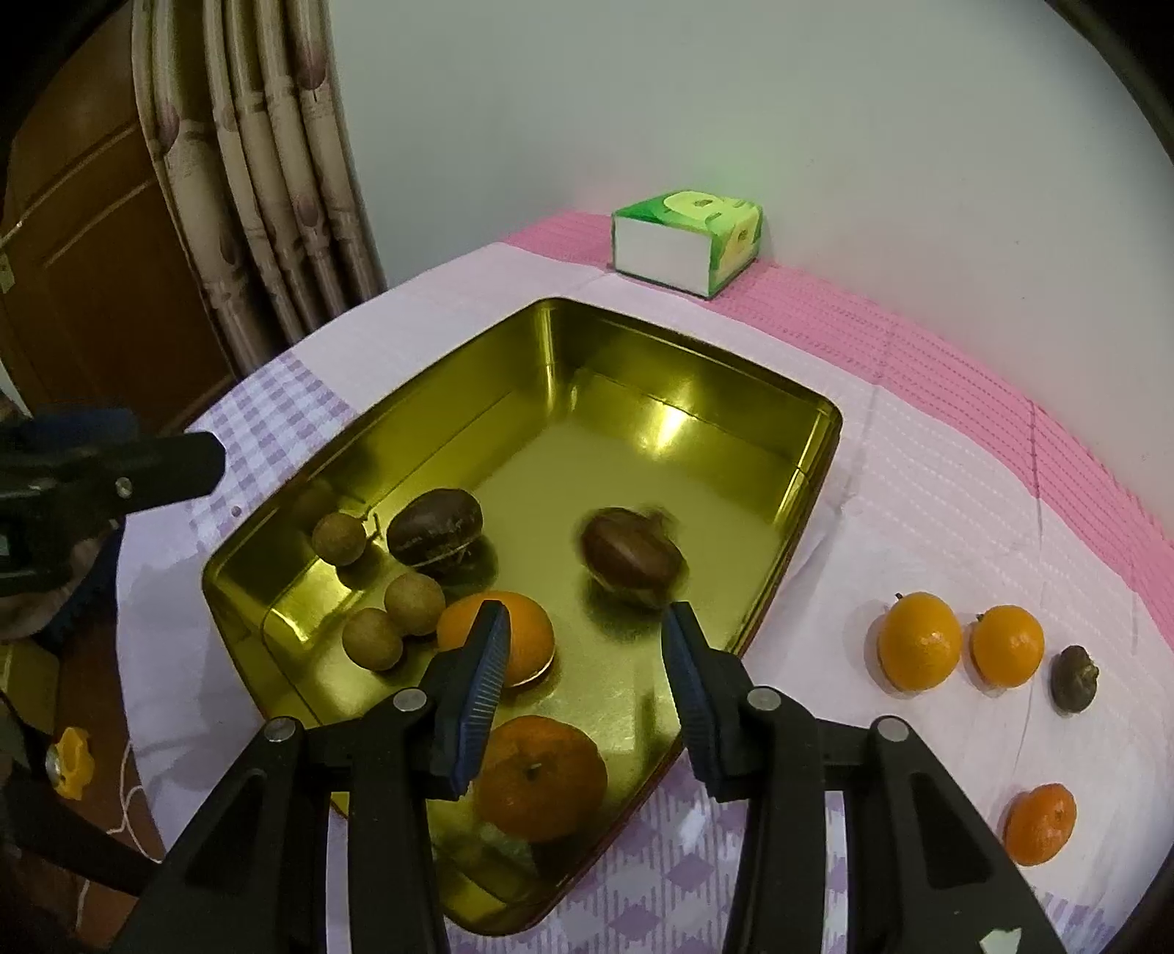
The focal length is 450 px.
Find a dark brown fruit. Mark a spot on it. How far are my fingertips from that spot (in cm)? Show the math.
Where the fingertips would meet: pixel (588, 623), depth: about 12.9 cm
Dark brown fruit: pixel (625, 548), depth: about 15.7 cm
Forward = object depth - fingertip depth = 15.7 - 12.9 = 2.8 cm
Right of the fingertips: about 1.3 cm
Down from the fingertips: about -1.9 cm
Total distance = sqrt(forward^2 + right^2 + down^2) = sqrt(2.8^2 + 1.3^2 + (-1.9)^2) = 3.6 cm
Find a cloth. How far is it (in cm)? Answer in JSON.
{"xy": [919, 505], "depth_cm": 19.7}
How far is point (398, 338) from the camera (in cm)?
31.0
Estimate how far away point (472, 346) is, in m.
0.214
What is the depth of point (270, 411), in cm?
26.9
